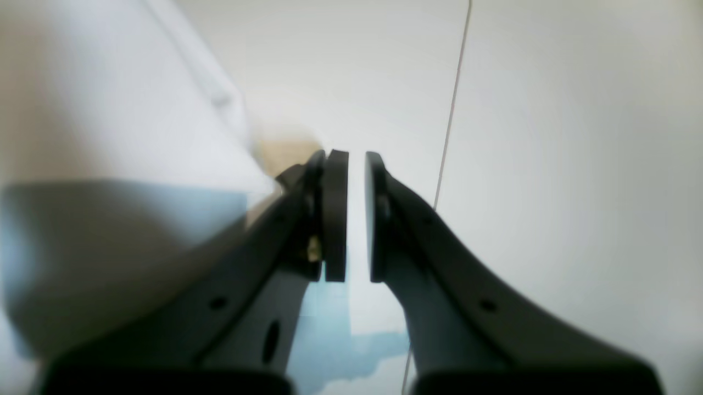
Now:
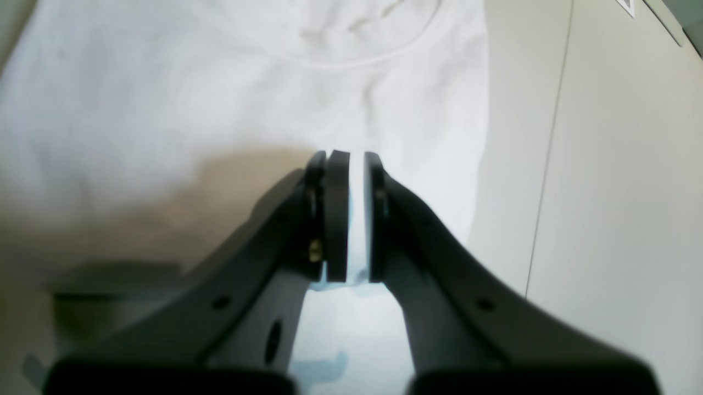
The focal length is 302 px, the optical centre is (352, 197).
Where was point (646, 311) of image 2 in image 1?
[612, 321]
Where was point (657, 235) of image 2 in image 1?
[635, 212]
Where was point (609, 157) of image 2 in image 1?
[573, 106]
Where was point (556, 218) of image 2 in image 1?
[477, 222]
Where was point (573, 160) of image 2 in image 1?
[511, 120]
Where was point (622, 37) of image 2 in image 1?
out of view
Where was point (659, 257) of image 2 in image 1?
[636, 241]
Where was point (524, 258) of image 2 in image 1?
hidden
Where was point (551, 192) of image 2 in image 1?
[470, 180]
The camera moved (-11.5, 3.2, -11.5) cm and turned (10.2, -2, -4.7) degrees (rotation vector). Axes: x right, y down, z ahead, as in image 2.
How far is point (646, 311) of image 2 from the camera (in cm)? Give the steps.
In image 1: (612, 321)
Lens distortion: small
Corrected for the turn = (612, 321) rotated by (-10.2, 2, 4.7) degrees = (645, 421)
Parallax in y = 421 - 311 = 110 px
Pixels from centre = 421 - 197 = 224 px
Depth = (focal length * move down - pixels from centre * move ahead) / parallax = (302 * 3.2 - 224 * (-11.5)) / 110 = (966.4 - (-2576)) / 110 = 3542.4 / 110 = 32.2 cm
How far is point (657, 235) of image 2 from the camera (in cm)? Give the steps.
In image 1: (635, 212)
Lens distortion: small
Corrected for the turn = (635, 212) rotated by (-10.2, 2, 4.7) degrees = (661, 294)
Parallax in y = 294 - 235 = 59 px
Pixels from centre = 294 - 197 = 97 px
Depth = (focal length * move down - pixels from centre * move ahead) / parallax = (302 * 3.2 - 97 * (-11.5)) / 59 = (966.4 - (-1115.5)) / 59 = 2081.9 / 59 = 35.3 cm
